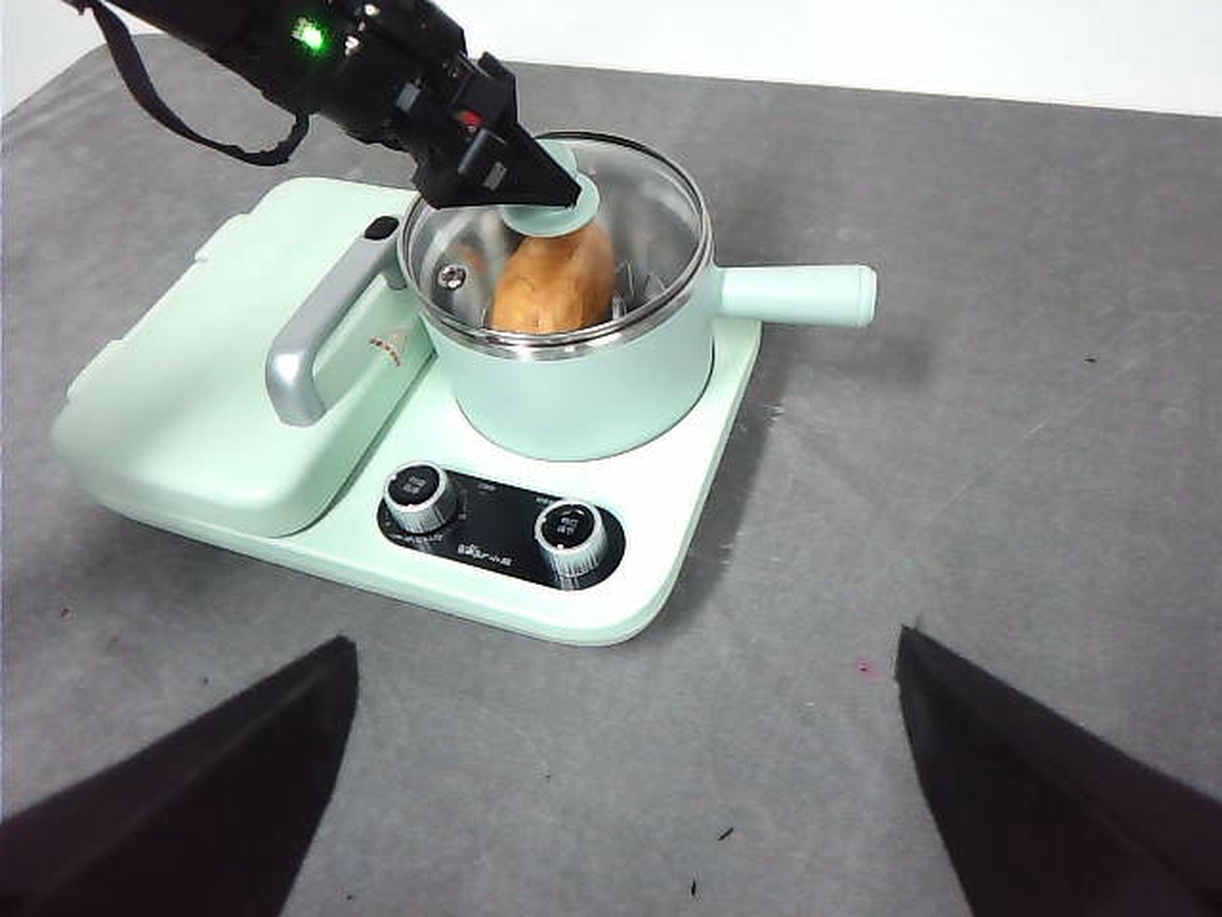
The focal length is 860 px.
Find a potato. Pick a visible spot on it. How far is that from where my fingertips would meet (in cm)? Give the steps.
Where the fingertips would meet: at (633, 662), depth: about 12.3 cm
Potato: at (556, 281), depth: about 43.0 cm
Forward = object depth - fingertip depth = 43.0 - 12.3 = 30.7 cm
Right of the fingertips: about -3.6 cm
Down from the fingertips: about -11.7 cm
Total distance = sqrt(forward^2 + right^2 + down^2) = sqrt(30.7^2 + (-3.6)^2 + (-11.7)^2) = 33.1 cm
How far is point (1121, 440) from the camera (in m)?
0.50
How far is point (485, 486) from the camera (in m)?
0.45
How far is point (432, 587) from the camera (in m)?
0.42
